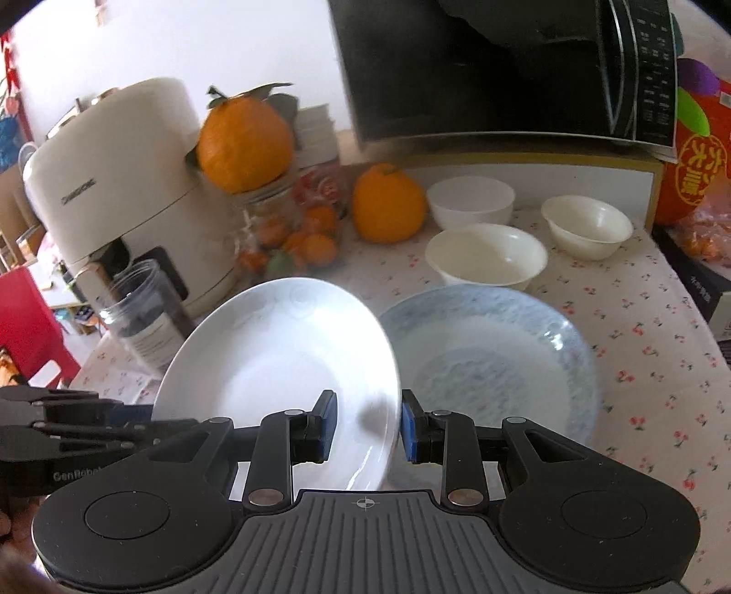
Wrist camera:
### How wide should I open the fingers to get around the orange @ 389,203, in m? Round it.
0.09 m.

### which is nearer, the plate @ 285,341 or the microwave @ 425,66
The plate.

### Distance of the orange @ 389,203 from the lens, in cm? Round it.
38 cm.

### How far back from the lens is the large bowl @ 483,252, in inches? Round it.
14 in.

